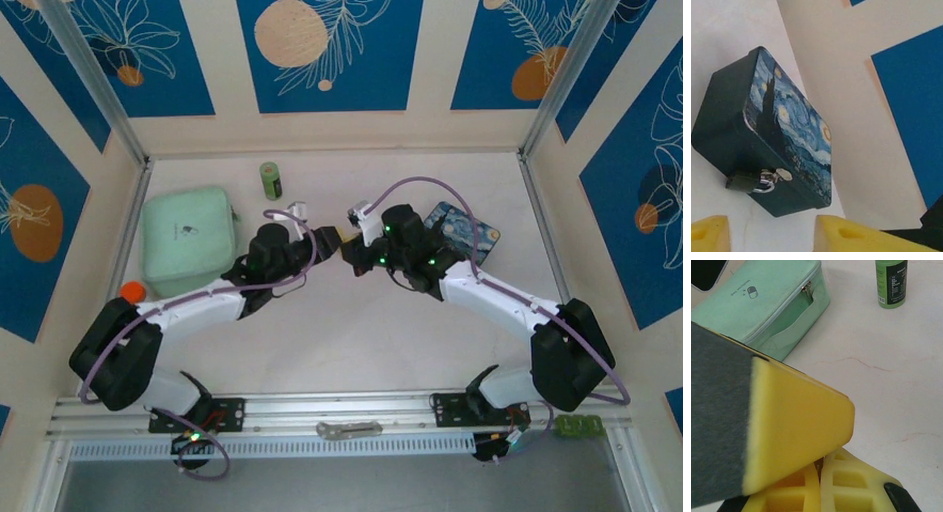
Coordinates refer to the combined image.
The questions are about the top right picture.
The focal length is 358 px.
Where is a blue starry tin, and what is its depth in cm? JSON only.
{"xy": [788, 121], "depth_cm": 40.8}
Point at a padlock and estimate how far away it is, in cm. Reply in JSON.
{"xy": [764, 181], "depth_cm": 38.2}
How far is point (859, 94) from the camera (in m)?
0.709
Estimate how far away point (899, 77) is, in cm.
67.4
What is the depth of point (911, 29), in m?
0.670
